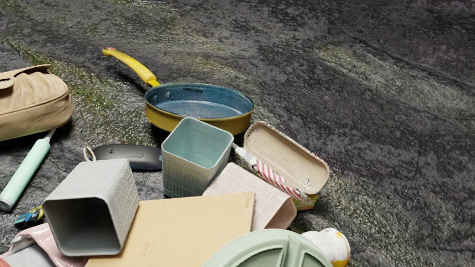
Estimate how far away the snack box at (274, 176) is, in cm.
83.6
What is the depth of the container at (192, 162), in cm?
78.1
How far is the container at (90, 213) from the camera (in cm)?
66.2
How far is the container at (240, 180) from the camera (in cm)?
73.5
